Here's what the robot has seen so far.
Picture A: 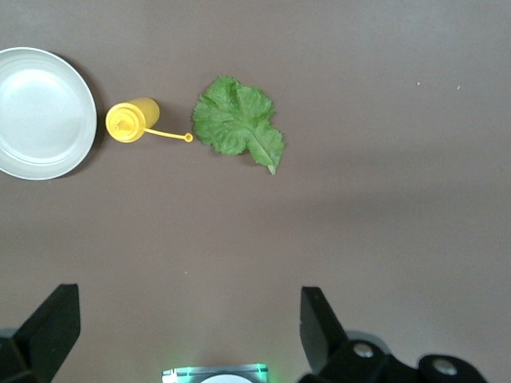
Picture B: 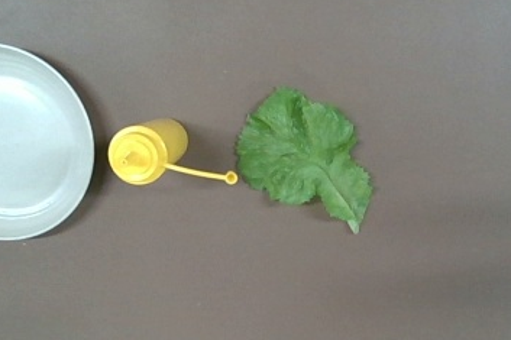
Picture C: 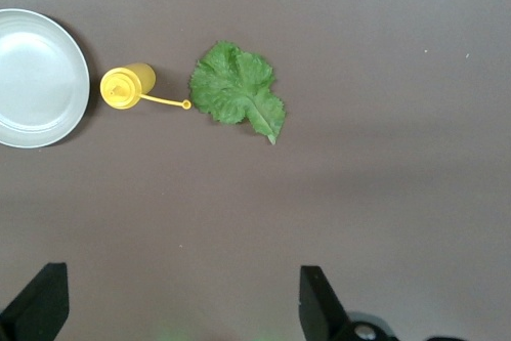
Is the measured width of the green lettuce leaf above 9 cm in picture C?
Yes.
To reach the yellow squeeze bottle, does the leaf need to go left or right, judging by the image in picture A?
left
